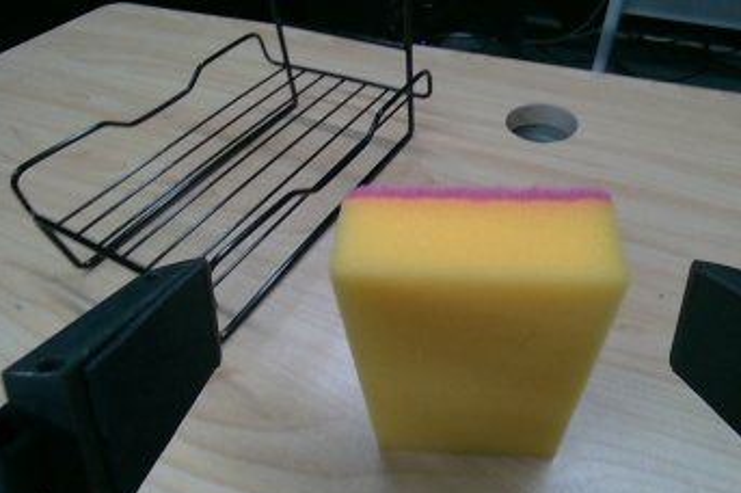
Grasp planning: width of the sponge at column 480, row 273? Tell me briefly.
The sponge at column 480, row 273 is roughly 67 millimetres across.
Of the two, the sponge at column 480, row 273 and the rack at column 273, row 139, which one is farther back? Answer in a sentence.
Comparing the sponge at column 480, row 273 with the rack at column 273, row 139, the object at greater depth is the rack.
